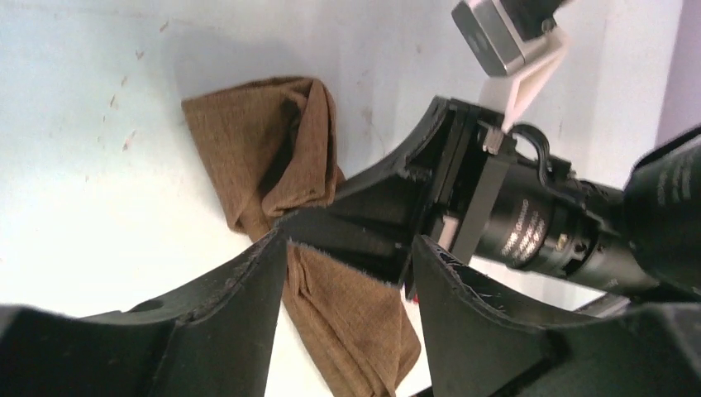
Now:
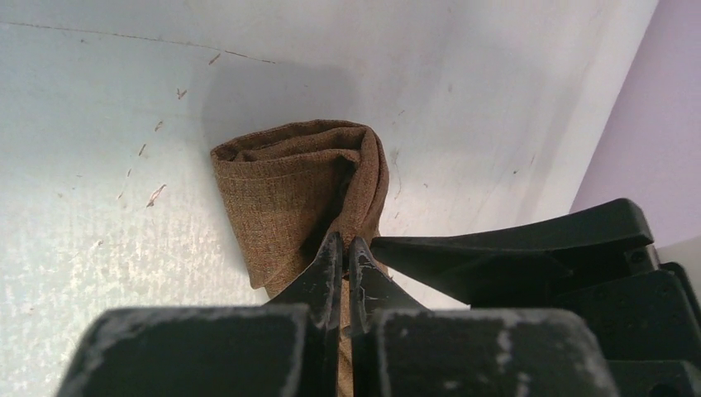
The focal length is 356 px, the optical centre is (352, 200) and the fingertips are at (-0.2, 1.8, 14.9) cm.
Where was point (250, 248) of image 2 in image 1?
[217, 183]
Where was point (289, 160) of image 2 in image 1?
[237, 95]
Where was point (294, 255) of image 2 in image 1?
[255, 189]
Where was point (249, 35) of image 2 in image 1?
[192, 6]
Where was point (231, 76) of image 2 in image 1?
[182, 40]
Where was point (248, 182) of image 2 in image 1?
[206, 116]
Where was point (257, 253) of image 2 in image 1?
[223, 186]
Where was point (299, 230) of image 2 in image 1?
[255, 162]
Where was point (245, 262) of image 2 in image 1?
[219, 201]
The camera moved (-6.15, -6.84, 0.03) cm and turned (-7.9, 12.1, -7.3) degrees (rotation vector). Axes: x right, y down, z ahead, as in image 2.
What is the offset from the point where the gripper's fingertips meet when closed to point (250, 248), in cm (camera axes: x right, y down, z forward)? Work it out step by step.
Match in image 1: (217, 183)
Lens distortion: small
Without the rotation = (217, 183) rotated by (7.9, -12.1, 7.3) degrees = (125, 104)
Disparity in y = 104 - 248 = -144 px
Pixels from centre = 104 - 200 = -96 px
Depth = (focal length × move down - pixels from centre × move ahead) / disparity = (356 × (-6.84) - (-96) × 0.03) / (-144) = (-2435.04 - (-2.88)) / (-144) = -2432.16 / (-144) = 16.9 cm
Right of the camera = (x - centre x) × depth / focal length = (250 - 352) × 16.9 / 356 = -4.8 cm
Down from the camera = (y - centre y) × depth / focal length = (248 - 200) × 16.9 / 356 = 2.3 cm
From the fingertips = (right, down, depth) - fingertips = (-4.8, 2.3, 16.9) - (-0.2, 1.8, 14.9) = (-4.6, 0.5, 2.0) cm
If I closed now, would that point be between the fingertips? no
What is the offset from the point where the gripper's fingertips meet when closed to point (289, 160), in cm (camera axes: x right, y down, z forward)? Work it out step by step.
Match in image 1: (237, 95)
Lens distortion: small
Without the rotation = (237, 95) rotated by (7.9, -12.1, 7.3) degrees = (157, 4)
Disparity in y = 4 - 160 = -156 px
Pixels from centre = 4 - 200 = -196 px
Depth = (focal length × move down - pixels from centre × move ahead) / disparity = (356 × (-6.84) - (-196) × 0.03) / (-156) = (-2435.04 - (-5.88)) / (-156) = -2429.16 / (-156) = 15.6 cm
Right of the camera = (x - centre x) × depth / focal length = (289 - 352) × 15.6 / 356 = -2.8 cm
Down from the camera = (y - centre y) × depth / focal length = (160 - 200) × 15.6 / 356 = -1.8 cm
From the fingertips = (right, down, depth) - fingertips = (-2.8, -1.8, 15.6) - (-0.2, 1.8, 14.9) = (-2.6, -3.6, 0.7) cm
If I closed now, would that point be between the fingertips? no
